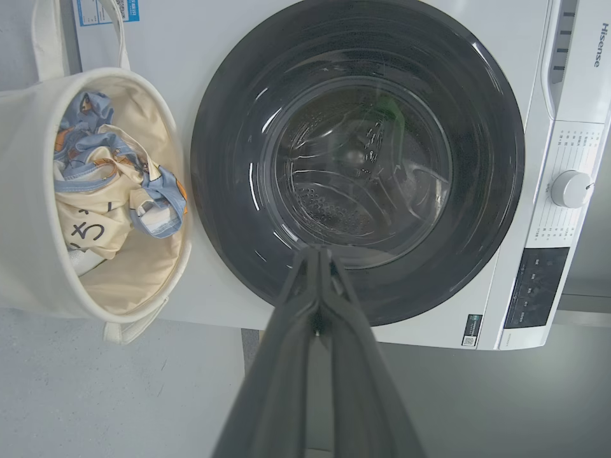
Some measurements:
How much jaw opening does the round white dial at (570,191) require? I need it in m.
0.05 metres.

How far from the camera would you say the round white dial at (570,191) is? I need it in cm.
44 centimetres.

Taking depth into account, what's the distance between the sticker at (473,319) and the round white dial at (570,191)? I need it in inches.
10 inches.

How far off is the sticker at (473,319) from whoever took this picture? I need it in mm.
532 millimetres.

